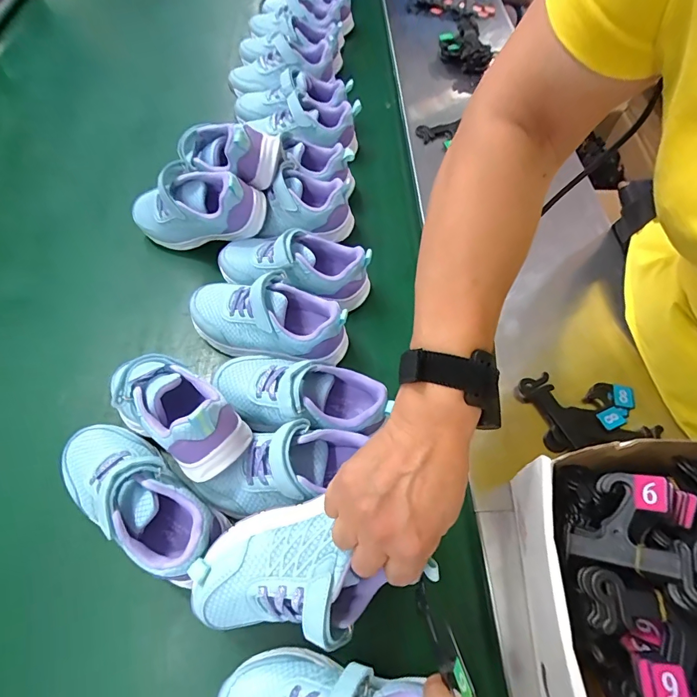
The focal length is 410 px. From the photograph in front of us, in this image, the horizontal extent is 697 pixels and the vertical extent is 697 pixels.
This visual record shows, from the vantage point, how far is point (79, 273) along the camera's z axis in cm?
52.3

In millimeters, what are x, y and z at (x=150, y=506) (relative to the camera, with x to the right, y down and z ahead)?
(-157, 126, 327)

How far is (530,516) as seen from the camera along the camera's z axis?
31.6 centimetres

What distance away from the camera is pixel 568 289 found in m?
0.54

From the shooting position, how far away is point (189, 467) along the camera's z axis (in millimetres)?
336

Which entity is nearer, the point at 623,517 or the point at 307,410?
the point at 623,517

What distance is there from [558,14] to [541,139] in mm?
59

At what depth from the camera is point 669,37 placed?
182 millimetres

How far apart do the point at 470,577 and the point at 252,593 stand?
0.615 feet

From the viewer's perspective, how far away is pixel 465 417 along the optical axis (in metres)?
0.26

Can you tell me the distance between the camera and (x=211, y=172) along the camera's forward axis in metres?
0.48

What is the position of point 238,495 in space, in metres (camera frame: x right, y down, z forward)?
(-0.096, 0.128, 0.355)

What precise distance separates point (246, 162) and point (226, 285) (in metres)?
0.15

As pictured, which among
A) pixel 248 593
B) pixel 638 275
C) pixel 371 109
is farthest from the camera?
pixel 371 109

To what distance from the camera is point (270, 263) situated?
458mm

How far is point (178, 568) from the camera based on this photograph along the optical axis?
303mm

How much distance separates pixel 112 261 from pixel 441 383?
0.48 m

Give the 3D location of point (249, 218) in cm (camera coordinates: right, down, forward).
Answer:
(-11.8, -15.5, 48.8)

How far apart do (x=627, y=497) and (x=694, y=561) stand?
47 millimetres

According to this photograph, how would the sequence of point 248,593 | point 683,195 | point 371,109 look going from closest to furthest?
point 683,195, point 248,593, point 371,109

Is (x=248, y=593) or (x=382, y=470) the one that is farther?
(x=248, y=593)

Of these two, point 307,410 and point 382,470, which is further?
point 307,410

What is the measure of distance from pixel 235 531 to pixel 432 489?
0.523ft
